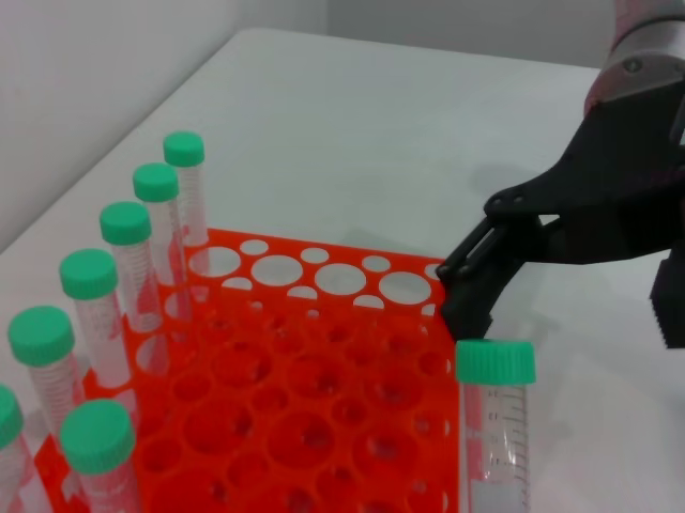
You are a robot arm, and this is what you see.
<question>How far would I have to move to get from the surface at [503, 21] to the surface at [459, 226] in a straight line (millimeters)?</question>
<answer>~596 millimeters.</answer>
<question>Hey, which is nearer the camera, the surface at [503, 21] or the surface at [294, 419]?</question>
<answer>The surface at [294, 419].</answer>
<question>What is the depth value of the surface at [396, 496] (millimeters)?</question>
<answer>~268 millimeters.</answer>
